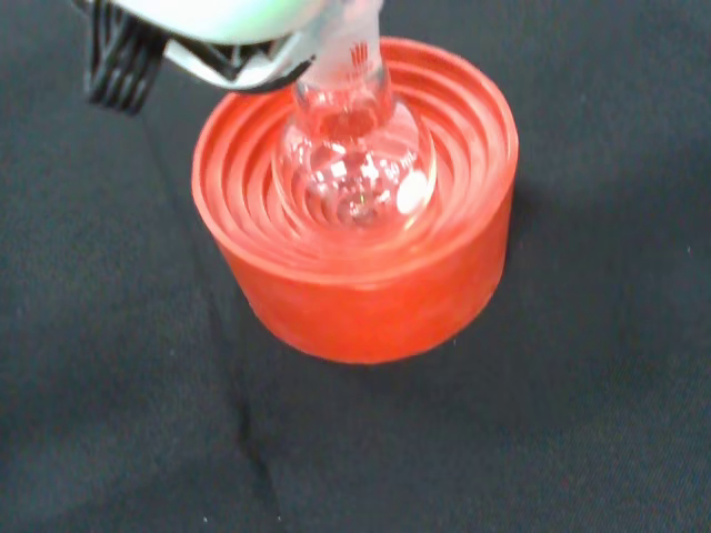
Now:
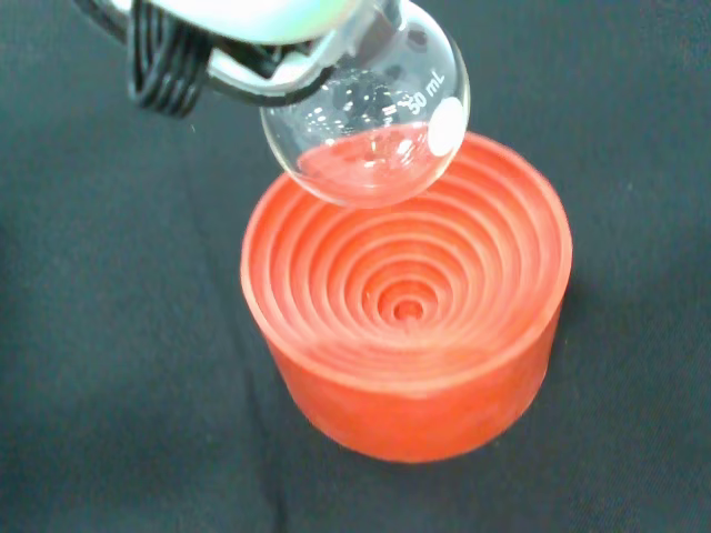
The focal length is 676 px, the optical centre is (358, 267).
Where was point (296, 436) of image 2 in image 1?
[258, 348]
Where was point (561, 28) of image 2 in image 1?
out of view
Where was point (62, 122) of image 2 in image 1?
[13, 63]
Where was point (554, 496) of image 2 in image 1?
[510, 386]
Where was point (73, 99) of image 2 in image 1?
[24, 39]
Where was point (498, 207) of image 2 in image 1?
[446, 107]
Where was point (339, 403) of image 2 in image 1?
[294, 302]
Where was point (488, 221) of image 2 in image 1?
[437, 123]
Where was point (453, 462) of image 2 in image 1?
[412, 361]
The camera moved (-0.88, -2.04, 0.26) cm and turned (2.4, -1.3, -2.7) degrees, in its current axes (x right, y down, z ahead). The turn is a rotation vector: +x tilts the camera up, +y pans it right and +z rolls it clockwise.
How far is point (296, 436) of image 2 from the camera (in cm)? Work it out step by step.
Match in image 1: (258, 348)
Lens distortion: small
Without the rotation = (258, 348) rotated by (-2.4, 1.3, 2.7) degrees = (269, 372)
Disparity in y = 372 - 436 = -64 px
Pixels from centre = 372 - 267 = 105 px
Depth = (focal length · move down - pixels from centre · move ahead) / disparity = (676 · (-2.04) - 105 · 0.26) / (-64) = (-1379.04 - 27.3) / (-64) = -1406.34 / (-64) = 22.0 cm
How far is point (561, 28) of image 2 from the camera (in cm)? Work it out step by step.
Match in image 1: out of view, so can't triangulate
Depth by eye ≈ 32.4 cm
